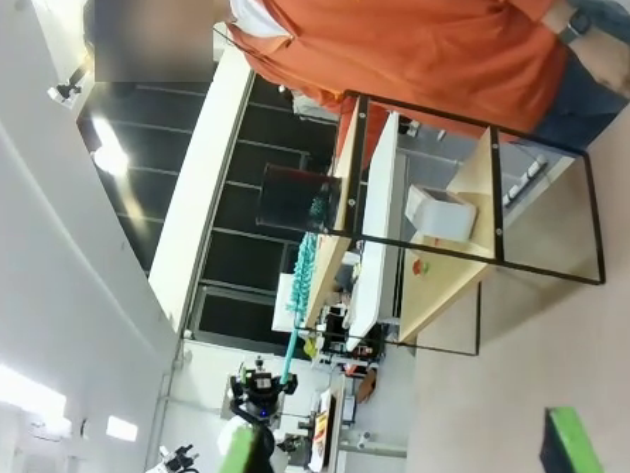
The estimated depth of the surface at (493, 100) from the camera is 73.8 centimeters.
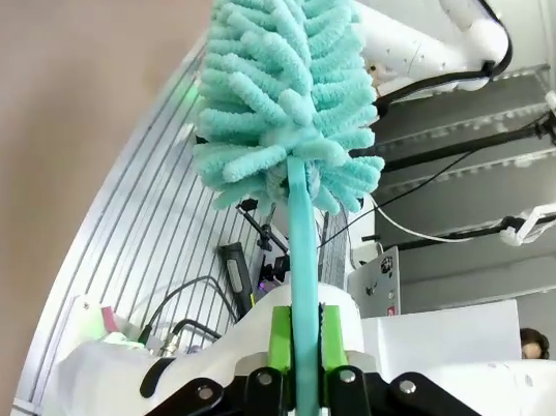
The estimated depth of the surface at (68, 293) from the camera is 47.4 centimeters.
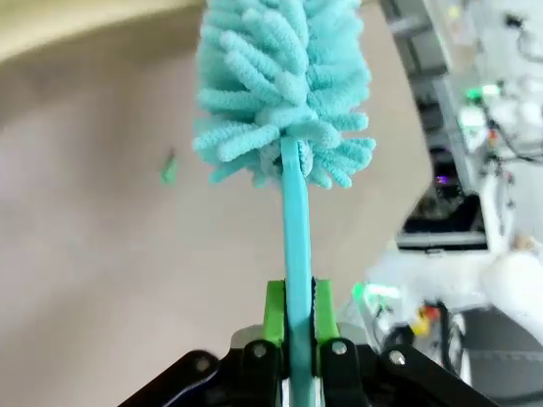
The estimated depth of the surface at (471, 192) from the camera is 161.8 centimeters.
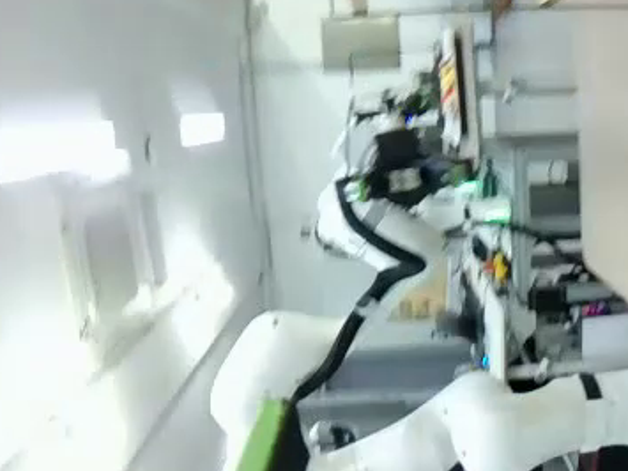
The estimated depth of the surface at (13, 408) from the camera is 219.4 centimeters.
